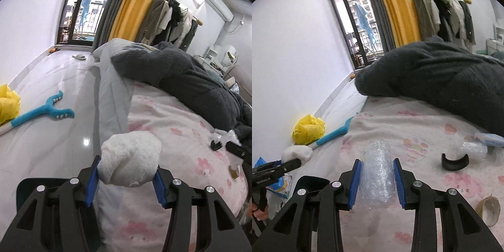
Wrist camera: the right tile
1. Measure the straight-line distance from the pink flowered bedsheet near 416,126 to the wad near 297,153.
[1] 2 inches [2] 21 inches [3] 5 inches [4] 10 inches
4
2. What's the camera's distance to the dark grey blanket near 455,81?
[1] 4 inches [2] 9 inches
2
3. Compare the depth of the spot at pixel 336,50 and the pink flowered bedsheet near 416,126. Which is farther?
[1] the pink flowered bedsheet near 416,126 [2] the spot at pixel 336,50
2
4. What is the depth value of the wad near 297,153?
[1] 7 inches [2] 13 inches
1
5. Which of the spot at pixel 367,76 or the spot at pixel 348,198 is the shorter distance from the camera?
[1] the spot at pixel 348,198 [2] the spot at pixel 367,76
1
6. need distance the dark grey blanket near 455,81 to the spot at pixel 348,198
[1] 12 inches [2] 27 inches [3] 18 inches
1
